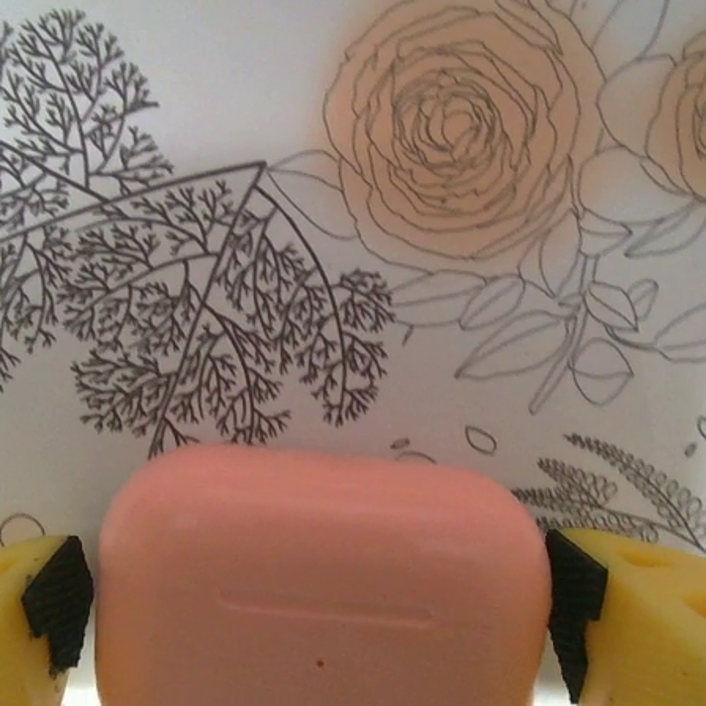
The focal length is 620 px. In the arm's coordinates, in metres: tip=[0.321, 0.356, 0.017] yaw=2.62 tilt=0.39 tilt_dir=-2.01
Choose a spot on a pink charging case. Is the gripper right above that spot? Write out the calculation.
Pink charging case: at (281, 579)
Where the gripper would land: (316, 561)
Offset right in the picture ≈ -0.004 m
Offset up in the picture ≈ 0.006 m (measured in the arm's xy plane; from this camera angle, the point appears below the landing spot)
Picture right, in the arm's axes = (cos(yaw), sin(yaw)) = (cos(2.62), sin(2.62)) = (-0.867, 0.498)
Picture up, in the arm's axes = (-sin(yaw), cos(yaw)) = (-0.498, -0.867)
Move = offset right × picture right + offset up × picture up = -0.004 × (-0.867, 0.498) + 0.006 × (-0.498, -0.867) = (0.000, -0.007) m
Goal = tip + move = (0.321, 0.356) + (0.000, -0.007) = (0.321, 0.349) m
Distance to move = √(0.000² + (-0.007)²) = 0.007 m
Lined up (within 0.02 m)? 0.007 < 0.02, so yes
